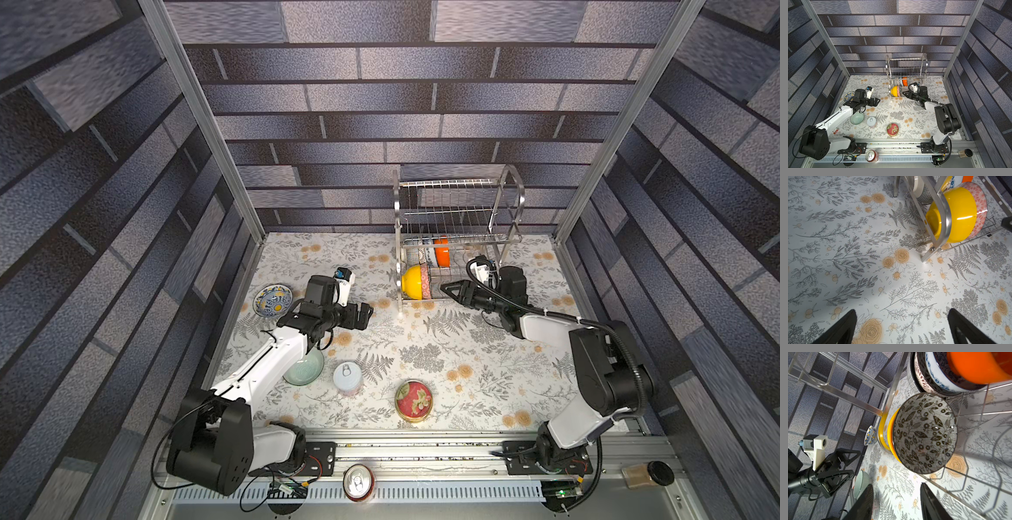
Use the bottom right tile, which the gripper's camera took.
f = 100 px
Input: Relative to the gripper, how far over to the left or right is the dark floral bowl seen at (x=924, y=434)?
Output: right 5.6 centimetres
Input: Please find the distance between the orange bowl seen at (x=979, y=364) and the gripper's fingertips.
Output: 14.9 centimetres
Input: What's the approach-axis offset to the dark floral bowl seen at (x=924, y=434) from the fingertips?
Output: 11.5 centimetres
